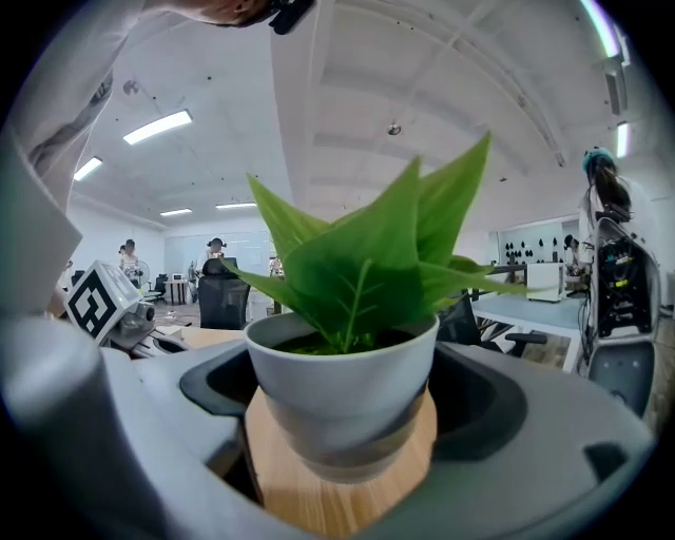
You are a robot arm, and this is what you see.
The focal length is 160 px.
I'd like to know the distance between the point at (x=197, y=231) and the point at (x=364, y=132).
1. 5.82 m 2. 10.64 m
1.
Depth estimate for the point at (x=249, y=252), please.
1. 2.61 m 2. 4.80 m
2.
How far away does the point at (x=364, y=132) sit from the point where this was shot?
1. 1.18 m 2. 5.49 m 3. 2.55 m
3.
